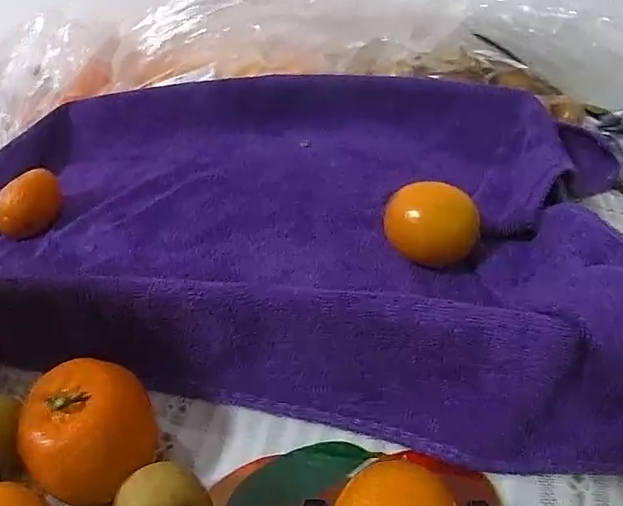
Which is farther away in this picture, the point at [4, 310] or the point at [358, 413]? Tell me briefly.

The farther one is the point at [4, 310].

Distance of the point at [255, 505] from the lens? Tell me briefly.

I'd say 4.9 inches.

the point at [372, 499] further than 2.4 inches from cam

Yes

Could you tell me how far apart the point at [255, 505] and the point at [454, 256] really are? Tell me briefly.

Roughly 4.3 inches in a straight line.

